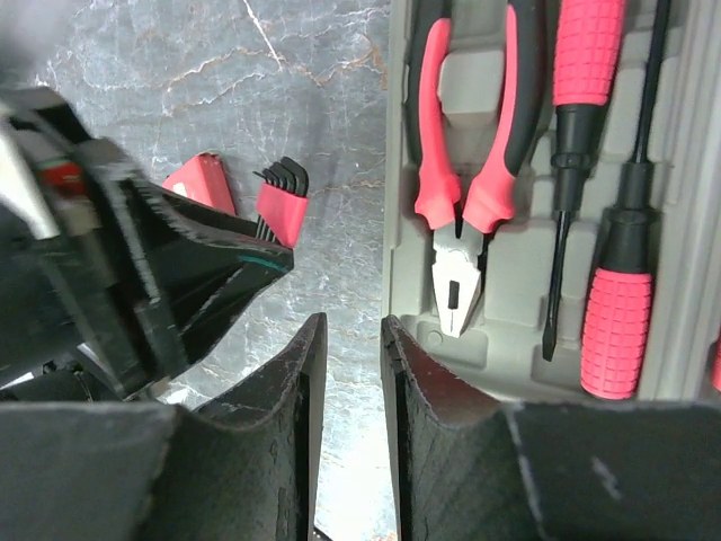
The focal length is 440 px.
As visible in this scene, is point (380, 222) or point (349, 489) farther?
point (349, 489)

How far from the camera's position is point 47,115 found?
0.481 ft

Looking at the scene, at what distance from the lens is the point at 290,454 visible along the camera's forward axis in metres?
0.078

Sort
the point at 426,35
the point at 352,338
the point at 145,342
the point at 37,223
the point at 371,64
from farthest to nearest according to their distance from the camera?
the point at 352,338 > the point at 371,64 > the point at 426,35 > the point at 145,342 > the point at 37,223

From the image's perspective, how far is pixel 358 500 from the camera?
29.1 cm

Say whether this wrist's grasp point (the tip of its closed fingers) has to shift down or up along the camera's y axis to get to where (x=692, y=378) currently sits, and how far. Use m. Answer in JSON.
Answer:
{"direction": "down", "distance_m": 0.023}

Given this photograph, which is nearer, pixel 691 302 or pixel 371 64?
pixel 691 302

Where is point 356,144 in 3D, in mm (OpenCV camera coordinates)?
(-1, -70, 244)

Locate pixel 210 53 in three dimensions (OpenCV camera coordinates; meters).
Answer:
(-0.097, -0.142, 0.285)

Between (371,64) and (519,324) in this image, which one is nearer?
(519,324)

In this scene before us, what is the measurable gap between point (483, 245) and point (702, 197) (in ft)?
0.264

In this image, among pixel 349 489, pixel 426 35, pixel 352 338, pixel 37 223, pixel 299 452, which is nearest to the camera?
pixel 299 452

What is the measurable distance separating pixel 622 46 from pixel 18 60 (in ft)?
1.595

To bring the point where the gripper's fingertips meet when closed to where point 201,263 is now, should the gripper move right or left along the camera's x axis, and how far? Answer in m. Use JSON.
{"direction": "left", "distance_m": 0.062}

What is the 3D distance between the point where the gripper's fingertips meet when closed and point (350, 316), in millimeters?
118

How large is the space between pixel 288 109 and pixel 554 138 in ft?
0.500

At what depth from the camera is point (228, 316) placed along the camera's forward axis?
0.208 metres

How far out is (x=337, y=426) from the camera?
289 millimetres

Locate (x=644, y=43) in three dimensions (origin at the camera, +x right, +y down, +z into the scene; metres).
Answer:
(0.104, -0.083, 0.159)

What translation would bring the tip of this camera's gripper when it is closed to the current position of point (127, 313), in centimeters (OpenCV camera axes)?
(-8.0, -0.3, 0.6)

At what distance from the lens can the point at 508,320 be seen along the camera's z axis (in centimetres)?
20.0

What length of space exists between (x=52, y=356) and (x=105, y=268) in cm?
3.8

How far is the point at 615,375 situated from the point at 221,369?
26.5 centimetres

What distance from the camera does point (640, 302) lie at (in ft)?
0.565

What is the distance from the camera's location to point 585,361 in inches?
7.35

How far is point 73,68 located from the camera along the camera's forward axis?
36.2 centimetres

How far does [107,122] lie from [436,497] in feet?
1.283
